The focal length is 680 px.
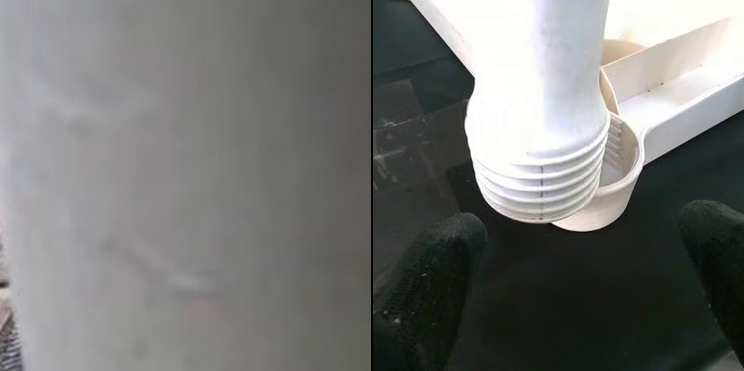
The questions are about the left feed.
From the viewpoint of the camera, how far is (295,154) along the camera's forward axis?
0.050m

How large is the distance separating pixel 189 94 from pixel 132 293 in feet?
0.059

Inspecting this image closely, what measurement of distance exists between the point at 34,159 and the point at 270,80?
22 millimetres

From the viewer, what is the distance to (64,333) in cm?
6.2

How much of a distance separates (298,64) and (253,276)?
0.017 m

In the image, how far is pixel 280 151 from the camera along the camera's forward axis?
50mm

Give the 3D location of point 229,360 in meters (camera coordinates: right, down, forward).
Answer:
(0.004, 0.015, 0.057)

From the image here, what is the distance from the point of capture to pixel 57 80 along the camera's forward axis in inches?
2.10

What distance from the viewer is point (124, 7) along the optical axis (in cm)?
4.9

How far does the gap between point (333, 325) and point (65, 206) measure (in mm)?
24

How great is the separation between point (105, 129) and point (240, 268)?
0.050 feet

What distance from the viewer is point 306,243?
0.052 metres

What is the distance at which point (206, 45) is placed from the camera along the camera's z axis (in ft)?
0.159

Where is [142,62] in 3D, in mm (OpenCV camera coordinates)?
(-3, -9, 50)

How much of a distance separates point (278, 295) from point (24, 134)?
2.5 cm

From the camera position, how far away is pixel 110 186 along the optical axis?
54 mm

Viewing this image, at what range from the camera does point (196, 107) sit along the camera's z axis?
0.165 ft

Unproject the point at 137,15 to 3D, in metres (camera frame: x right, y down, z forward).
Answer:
(-0.003, -0.012, 0.049)
